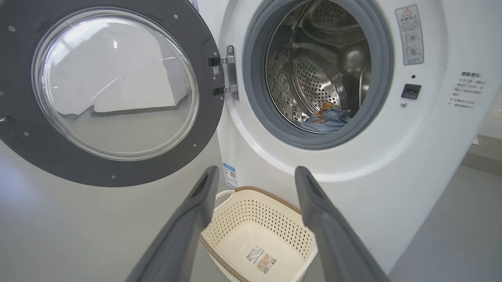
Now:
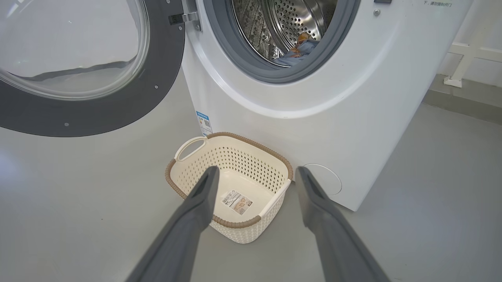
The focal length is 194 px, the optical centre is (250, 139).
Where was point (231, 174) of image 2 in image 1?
[255, 227]
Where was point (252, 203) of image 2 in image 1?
[276, 262]
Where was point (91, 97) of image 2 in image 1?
[140, 157]
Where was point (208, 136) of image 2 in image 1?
[235, 189]
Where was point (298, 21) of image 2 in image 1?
[319, 87]
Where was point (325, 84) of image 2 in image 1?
[355, 155]
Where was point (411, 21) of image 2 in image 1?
[437, 116]
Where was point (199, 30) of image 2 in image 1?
[236, 99]
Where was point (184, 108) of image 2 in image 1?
[206, 155]
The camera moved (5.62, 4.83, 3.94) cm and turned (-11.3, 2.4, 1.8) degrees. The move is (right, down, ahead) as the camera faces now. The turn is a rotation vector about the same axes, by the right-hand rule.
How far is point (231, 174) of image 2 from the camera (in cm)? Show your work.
In image 1: (255, 227)
Lens distortion: small
With the camera's turn undone = (255, 227) rotated by (11.3, -2.4, -1.8) degrees = (249, 184)
Shift in x = 249 - 231 = 18 px
Pixels from centre = 249 - 250 = -1 px
Depth = (focal length * move right - pixels from centre * move ahead) / shift = (194 * 5.62 - (-1) * 3.94) / 18 = (1090.28 - (-3.94)) / 18 = 1094.22 / 18 = 60.8 cm
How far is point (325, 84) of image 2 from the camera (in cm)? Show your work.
In image 1: (355, 155)
Lens distortion: small
With the camera's turn undone = (355, 155) rotated by (11.3, -2.4, -1.8) degrees = (345, 114)
Shift in y = 114 - 84 = 30 px
Pixels from centre = 114 - 139 = -25 px
Depth = (focal length * move down - pixels from centre * move ahead) / shift = (194 * 4.83 - (-25) * 3.94) / 30 = (937.02 - (-98.5)) / 30 = 1035.52 / 30 = 34.5 cm
